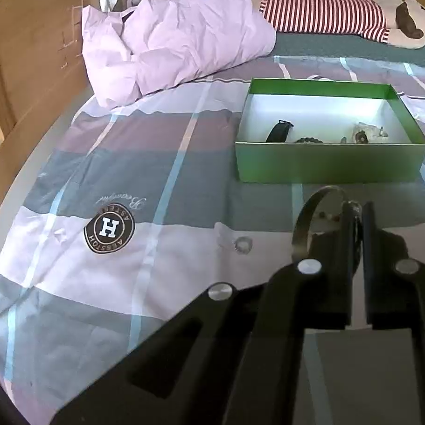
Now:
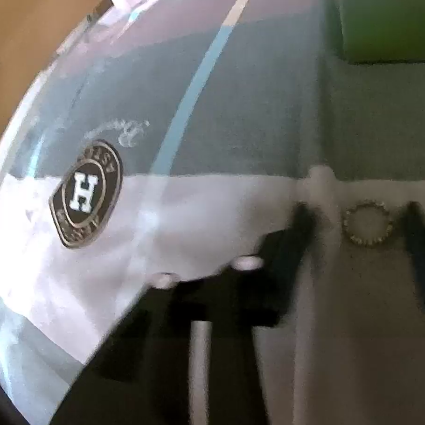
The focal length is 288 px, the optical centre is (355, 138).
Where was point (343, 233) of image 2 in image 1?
[233, 248]
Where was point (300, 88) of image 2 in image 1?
[219, 193]
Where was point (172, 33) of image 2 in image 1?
[148, 146]
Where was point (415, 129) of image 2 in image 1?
[264, 214]
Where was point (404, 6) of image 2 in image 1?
[263, 161]
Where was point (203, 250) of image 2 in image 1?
[180, 253]
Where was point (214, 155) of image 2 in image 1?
[183, 218]
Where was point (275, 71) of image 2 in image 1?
[208, 184]
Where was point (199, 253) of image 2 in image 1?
[179, 254]
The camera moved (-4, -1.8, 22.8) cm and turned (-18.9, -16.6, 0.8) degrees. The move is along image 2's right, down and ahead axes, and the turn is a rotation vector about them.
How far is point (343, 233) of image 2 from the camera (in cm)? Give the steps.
In image 1: (233, 248)
Lens distortion: too large to triangulate
Estimated depth: about 11.7 cm
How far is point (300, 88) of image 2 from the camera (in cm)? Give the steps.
In image 1: (219, 193)
Lens distortion: too large to triangulate
Estimated depth: about 17.0 cm
